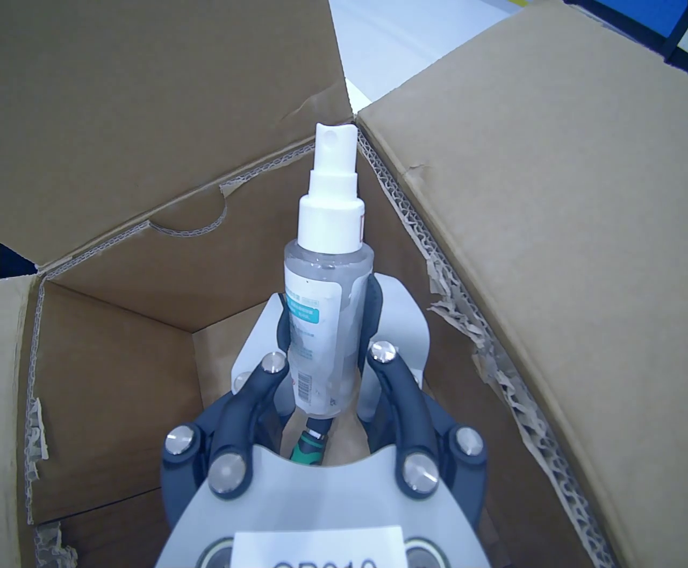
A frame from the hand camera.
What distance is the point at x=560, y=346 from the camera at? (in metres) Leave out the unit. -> 0.086
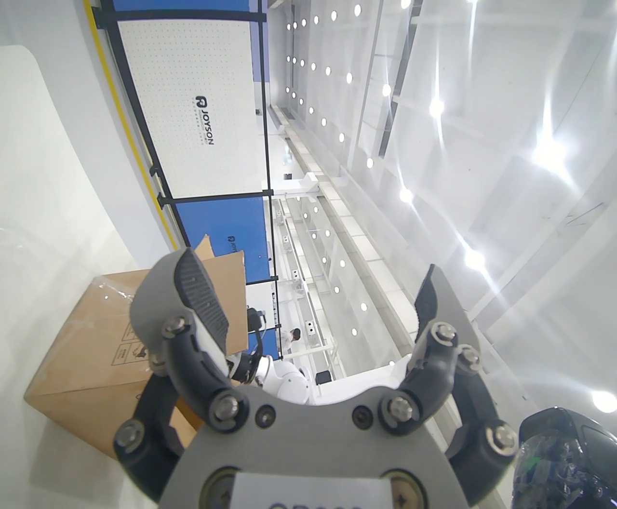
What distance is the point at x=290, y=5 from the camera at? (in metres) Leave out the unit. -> 6.370
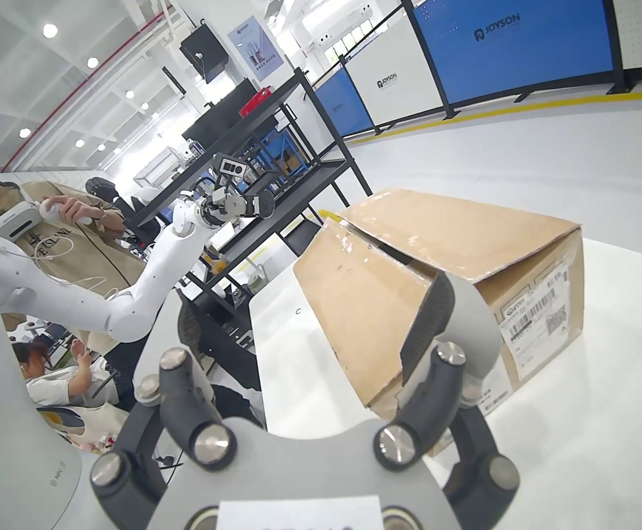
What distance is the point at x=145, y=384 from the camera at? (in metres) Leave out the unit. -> 0.075
